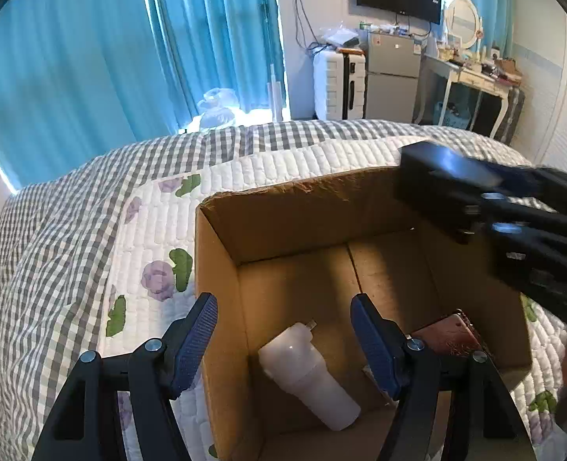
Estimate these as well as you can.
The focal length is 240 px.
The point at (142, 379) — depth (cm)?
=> 5.2
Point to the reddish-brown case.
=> (449, 337)
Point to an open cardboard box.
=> (222, 280)
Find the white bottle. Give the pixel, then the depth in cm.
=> (312, 378), 15.1 centimeters
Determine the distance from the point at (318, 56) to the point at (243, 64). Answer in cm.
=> 61.1
